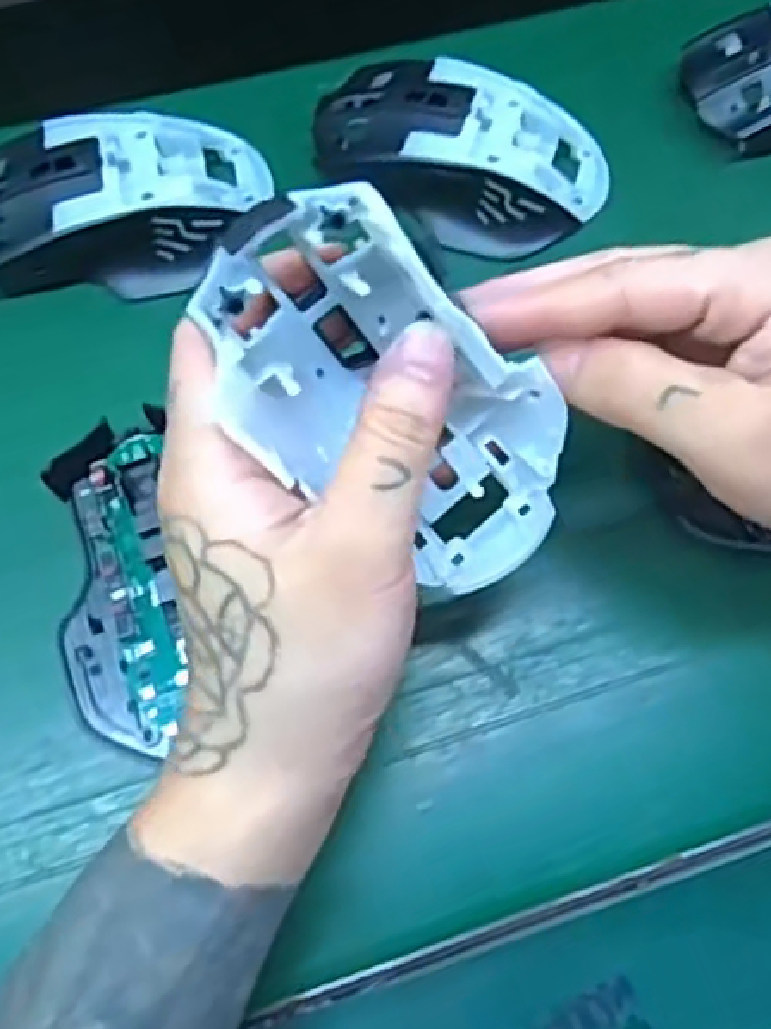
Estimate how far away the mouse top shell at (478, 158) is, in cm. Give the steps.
Edge pixels: (341, 82), (588, 224)
Actual span ≈ 11.1 cm
Span in the image = √((588 − 341)² + (224 − 82)²) = 285 px
Focal length ≈ 970 px
Depth = focal length × actual span ÷ span in the image = 970 × 11.1 ÷ 285 = 37.8 cm
